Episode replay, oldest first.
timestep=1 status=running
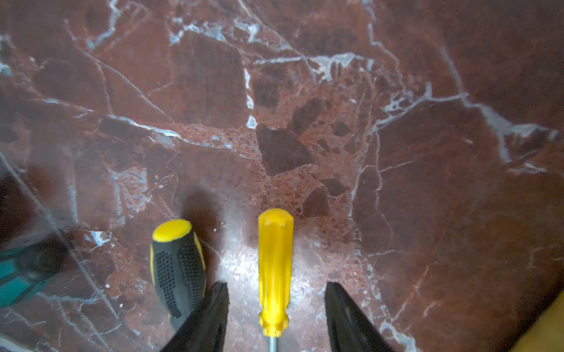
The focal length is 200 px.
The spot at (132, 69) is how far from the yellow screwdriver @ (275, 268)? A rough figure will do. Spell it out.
five inches
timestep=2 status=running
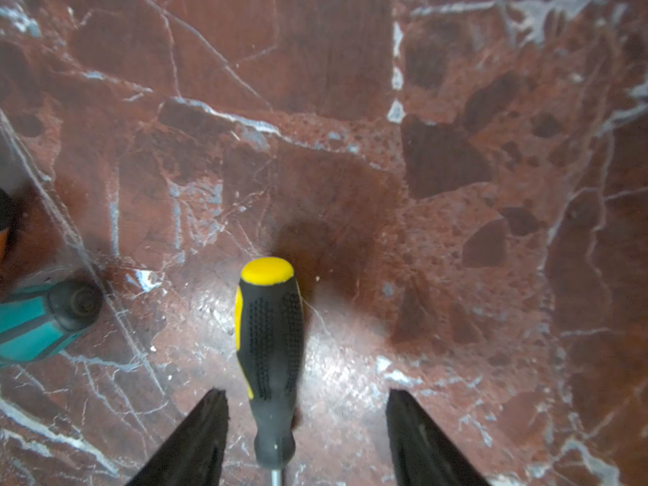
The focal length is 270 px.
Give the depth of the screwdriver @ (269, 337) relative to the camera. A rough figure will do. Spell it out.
three inches
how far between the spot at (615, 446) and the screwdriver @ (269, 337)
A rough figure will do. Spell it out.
five inches
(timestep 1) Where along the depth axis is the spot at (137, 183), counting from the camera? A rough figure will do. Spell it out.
five inches
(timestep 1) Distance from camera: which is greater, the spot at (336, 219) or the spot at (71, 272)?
the spot at (71, 272)
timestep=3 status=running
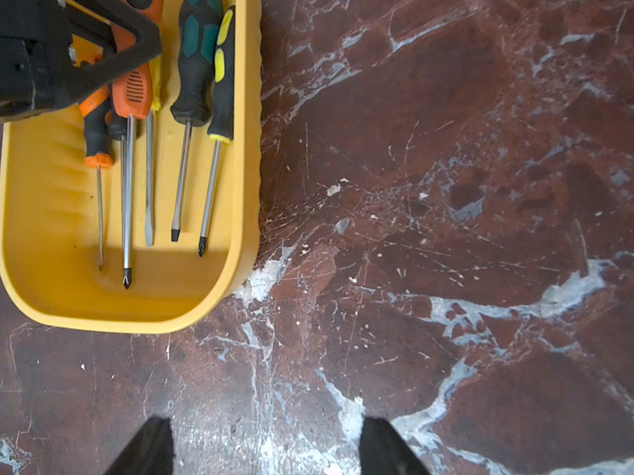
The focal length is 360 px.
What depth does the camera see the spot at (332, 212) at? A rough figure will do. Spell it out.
nine inches
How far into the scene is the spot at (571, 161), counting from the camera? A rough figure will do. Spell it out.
eight inches
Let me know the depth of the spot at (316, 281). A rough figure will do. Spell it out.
nine inches
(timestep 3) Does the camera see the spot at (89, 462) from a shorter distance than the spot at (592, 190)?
nope
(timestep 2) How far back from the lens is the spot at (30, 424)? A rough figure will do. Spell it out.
six inches
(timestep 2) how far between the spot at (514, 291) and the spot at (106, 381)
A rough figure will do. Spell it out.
seven inches
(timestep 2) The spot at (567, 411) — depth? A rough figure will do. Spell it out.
four inches
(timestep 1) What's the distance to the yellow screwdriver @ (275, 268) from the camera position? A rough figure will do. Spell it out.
four inches
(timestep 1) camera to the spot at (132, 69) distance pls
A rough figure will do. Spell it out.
four inches
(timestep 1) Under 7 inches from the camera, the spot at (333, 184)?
yep
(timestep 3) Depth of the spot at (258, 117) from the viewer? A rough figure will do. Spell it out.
nine inches
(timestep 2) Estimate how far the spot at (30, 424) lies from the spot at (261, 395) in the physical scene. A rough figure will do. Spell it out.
six inches
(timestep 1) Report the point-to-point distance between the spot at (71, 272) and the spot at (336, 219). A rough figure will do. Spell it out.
seven inches
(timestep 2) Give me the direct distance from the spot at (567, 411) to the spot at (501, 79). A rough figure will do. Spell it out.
four inches
